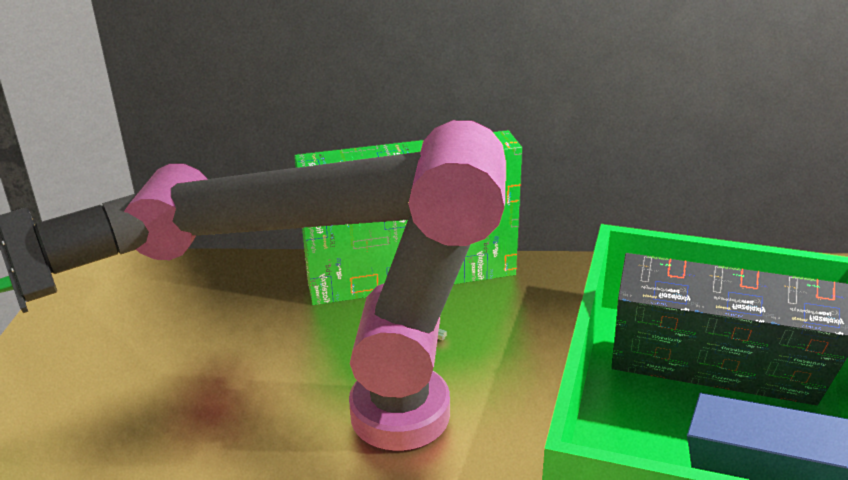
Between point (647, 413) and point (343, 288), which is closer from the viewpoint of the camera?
point (647, 413)

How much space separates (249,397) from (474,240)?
14.65 inches

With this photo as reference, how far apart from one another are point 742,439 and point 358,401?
389 millimetres

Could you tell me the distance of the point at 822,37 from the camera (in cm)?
132.5

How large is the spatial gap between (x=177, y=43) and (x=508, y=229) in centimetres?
65.9

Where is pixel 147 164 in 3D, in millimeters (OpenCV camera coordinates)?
(-498, -136, 1495)

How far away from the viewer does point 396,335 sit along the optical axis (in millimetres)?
809

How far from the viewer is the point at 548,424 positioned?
35.87 inches

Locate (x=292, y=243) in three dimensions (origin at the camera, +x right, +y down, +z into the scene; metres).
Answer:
(-0.248, 0.007, 1.569)

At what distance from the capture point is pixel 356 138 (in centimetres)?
145.1

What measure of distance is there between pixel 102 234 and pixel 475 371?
0.46m

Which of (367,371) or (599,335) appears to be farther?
(599,335)

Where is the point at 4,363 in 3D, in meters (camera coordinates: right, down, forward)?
(-0.514, 0.151, 1.018)

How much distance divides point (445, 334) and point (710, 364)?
31.5 centimetres

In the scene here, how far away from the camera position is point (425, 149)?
2.518ft

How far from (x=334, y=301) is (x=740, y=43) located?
0.78 m

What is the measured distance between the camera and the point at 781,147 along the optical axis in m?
1.43

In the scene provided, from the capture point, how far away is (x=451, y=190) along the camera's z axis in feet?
2.37

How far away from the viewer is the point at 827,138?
141.3cm

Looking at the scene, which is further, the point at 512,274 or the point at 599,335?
the point at 512,274

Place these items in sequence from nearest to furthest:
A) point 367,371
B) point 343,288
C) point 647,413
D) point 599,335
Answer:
1. point 367,371
2. point 647,413
3. point 599,335
4. point 343,288

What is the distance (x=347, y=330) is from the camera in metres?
1.06

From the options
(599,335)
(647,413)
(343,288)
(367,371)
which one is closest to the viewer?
(367,371)
